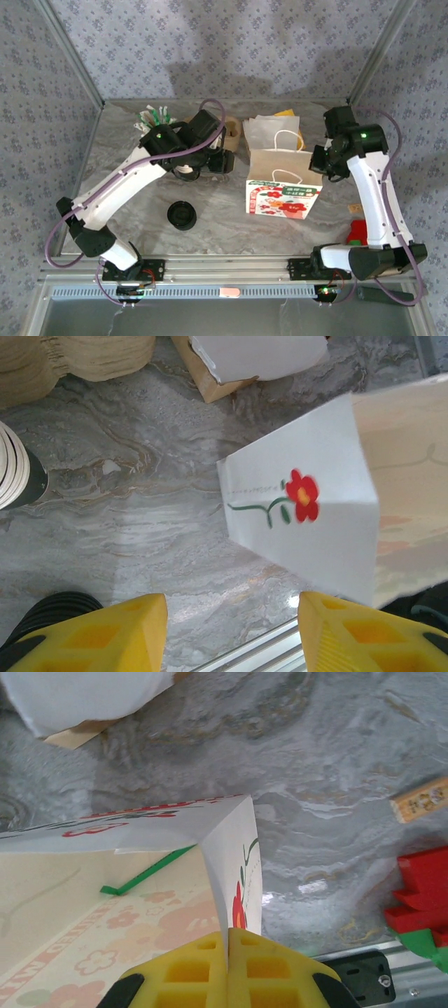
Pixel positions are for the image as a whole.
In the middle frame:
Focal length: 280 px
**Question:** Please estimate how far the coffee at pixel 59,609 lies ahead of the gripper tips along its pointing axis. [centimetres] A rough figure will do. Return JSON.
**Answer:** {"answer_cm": 13}

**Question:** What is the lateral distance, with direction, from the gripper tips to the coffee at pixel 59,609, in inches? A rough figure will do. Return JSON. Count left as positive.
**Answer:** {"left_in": 7}

